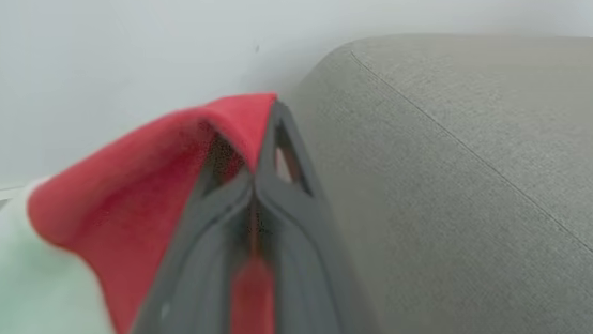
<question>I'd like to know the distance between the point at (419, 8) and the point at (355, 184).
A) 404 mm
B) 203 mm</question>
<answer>A</answer>
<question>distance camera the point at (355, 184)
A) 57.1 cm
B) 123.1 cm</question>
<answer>A</answer>
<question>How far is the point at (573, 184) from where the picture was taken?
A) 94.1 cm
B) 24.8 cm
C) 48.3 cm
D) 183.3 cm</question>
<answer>C</answer>
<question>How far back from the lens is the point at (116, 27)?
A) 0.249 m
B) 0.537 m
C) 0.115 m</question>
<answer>B</answer>
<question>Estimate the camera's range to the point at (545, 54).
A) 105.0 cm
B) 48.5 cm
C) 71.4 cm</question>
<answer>C</answer>
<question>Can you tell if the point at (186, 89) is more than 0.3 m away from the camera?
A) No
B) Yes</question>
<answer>B</answer>
